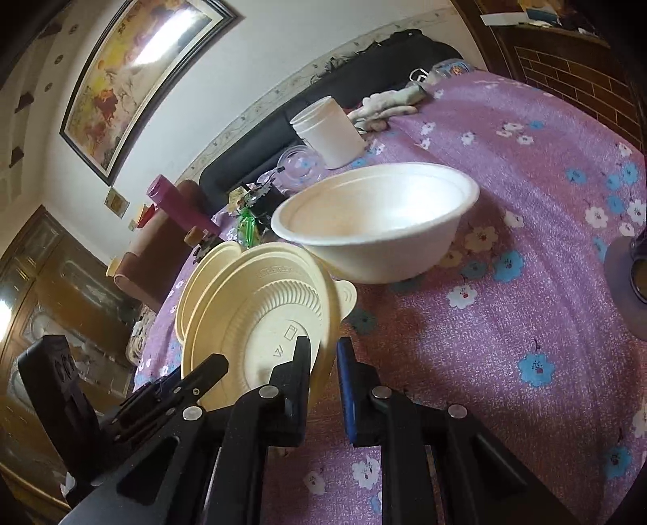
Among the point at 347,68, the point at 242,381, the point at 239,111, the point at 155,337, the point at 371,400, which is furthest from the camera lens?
the point at 239,111

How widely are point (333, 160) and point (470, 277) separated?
0.300m

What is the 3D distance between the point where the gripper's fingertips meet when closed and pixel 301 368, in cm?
3.5

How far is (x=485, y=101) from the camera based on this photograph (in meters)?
0.229

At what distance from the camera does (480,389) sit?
11.0 cm

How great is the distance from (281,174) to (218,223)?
0.331 metres

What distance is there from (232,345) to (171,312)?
359 millimetres

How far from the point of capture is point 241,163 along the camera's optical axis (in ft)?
4.609

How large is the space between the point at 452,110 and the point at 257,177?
134.8 cm

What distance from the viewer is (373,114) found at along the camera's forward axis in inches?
14.66

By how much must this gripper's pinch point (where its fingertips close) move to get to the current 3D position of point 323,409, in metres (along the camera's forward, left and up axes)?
(0.033, -0.002, -0.058)

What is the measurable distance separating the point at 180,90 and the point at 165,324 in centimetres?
170.8

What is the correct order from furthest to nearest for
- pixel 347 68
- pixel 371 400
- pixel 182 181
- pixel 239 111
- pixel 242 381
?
pixel 182 181
pixel 239 111
pixel 347 68
pixel 242 381
pixel 371 400

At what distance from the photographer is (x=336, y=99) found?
1.083m

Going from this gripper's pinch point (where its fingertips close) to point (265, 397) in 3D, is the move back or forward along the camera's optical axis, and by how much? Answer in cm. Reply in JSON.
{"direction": "back", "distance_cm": 5.4}

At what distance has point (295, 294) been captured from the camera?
19.3cm

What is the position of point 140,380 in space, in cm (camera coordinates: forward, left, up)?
(37.9, 36.6, -20.9)

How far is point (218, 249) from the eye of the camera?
1.068 feet

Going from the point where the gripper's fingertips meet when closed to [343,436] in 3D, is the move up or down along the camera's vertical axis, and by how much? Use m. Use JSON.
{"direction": "down", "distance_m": 0.069}

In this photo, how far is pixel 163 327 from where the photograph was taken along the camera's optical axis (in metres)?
0.438

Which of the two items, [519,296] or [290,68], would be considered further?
[290,68]

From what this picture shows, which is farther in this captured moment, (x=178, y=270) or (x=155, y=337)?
(x=178, y=270)

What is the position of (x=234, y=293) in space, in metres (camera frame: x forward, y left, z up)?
(0.209, 0.074, -0.013)

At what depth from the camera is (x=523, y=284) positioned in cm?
12.2

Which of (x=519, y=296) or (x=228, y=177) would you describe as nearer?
(x=519, y=296)

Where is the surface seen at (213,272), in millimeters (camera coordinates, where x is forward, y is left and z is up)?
(342, 156, 9)

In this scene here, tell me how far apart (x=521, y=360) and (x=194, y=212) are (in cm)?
64.4
